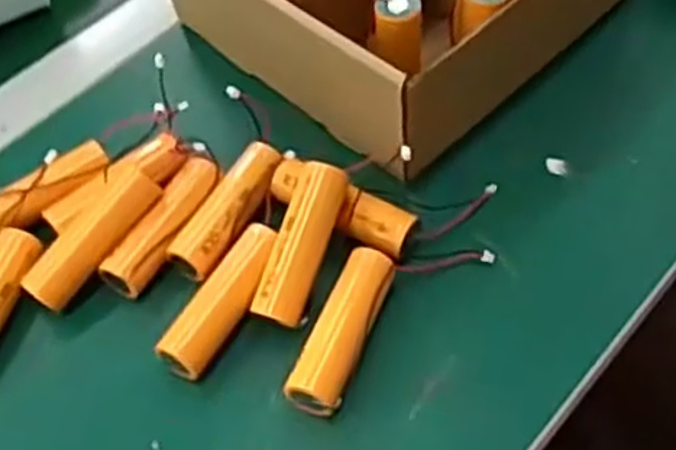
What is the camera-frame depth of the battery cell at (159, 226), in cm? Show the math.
Edge pixels: (215, 164), (114, 286)
Physical size across the line of sight ≈ 7.3 cm
Size in the image = √((215 − 114)² + (286 − 164)²) = 158 px
Focal length ≈ 900 px
Distance = focal length × physical size / size in the image = 900 × 7.3 / 158 = 41.6 cm
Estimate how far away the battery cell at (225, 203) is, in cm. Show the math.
Edge pixels: (275, 148), (183, 266)
Physical size across the line of sight ≈ 7.0 cm
Size in the image = √((275 − 183)² + (266 − 148)²) = 150 px
Distance = focal length × physical size / size in the image = 900 × 7.0 / 150 = 42.0 cm
